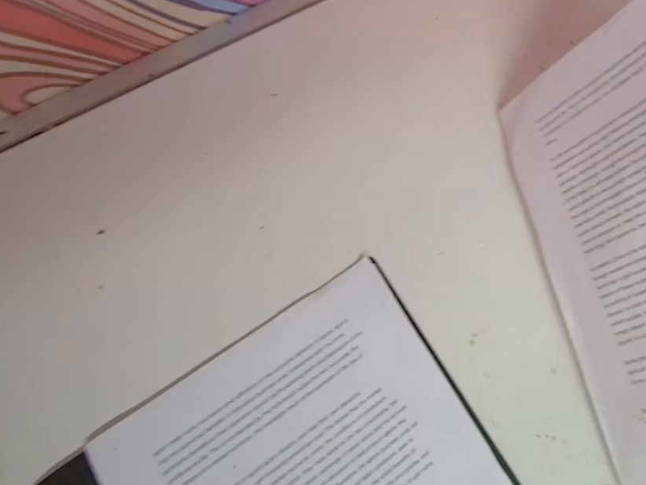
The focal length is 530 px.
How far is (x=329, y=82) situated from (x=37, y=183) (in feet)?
0.735

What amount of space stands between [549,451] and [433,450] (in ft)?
0.268

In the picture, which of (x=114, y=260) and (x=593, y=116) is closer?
(x=593, y=116)

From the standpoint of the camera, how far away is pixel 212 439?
381 mm

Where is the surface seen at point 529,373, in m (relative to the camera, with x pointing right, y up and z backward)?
(0.151, -0.090, -0.362)

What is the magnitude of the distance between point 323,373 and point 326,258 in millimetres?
78

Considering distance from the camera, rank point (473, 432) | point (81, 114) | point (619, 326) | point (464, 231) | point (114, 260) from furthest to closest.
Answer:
point (81, 114) > point (114, 260) > point (464, 231) > point (473, 432) > point (619, 326)

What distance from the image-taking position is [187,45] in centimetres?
49.4

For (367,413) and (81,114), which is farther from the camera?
(81,114)

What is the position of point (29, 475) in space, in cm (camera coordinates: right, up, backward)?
(-17.4, -13.6, -39.6)

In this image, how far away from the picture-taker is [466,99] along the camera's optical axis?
0.428m

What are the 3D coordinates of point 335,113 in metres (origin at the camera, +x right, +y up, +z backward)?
(0.015, 0.099, -0.439)

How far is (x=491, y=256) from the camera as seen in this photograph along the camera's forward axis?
38.9 cm

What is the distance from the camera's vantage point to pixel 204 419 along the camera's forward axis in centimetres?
38.6

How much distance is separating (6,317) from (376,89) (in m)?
0.301

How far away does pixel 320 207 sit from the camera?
41.9 centimetres

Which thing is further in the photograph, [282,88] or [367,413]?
[282,88]

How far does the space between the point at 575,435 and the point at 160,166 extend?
36.1cm

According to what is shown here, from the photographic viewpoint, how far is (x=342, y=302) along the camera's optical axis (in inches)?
15.54

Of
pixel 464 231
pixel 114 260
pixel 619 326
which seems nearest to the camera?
pixel 619 326

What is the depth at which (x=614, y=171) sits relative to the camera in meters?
0.324

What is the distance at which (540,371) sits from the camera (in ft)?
1.184

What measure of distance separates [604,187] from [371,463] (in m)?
0.238
